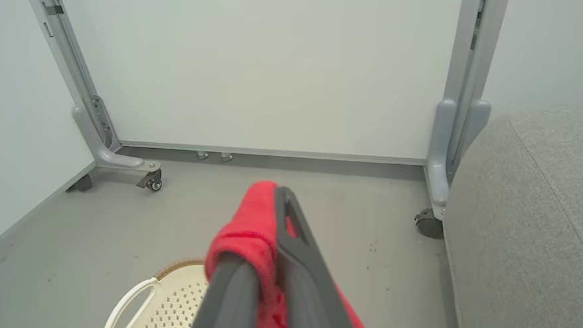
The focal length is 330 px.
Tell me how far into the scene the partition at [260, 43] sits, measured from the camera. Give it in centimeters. 77 centimeters.
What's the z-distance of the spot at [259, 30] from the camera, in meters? 0.75 meters.
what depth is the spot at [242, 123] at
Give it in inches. 35 inches.
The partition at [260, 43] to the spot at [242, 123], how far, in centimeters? 23 centimeters.
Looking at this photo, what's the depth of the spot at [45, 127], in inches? 30 inches.
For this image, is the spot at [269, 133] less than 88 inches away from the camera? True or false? True.
